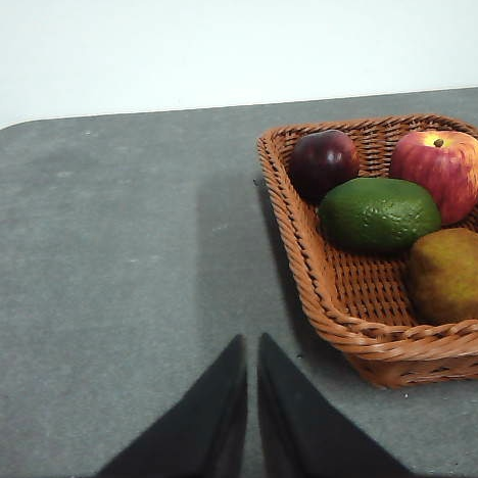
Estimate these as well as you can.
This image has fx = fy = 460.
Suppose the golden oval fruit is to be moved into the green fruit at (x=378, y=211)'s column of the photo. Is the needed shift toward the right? No.
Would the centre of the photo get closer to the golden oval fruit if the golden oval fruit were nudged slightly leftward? Yes.
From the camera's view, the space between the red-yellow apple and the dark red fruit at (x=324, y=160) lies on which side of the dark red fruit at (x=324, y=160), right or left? Right.
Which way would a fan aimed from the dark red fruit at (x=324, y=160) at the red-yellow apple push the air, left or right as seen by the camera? Right.
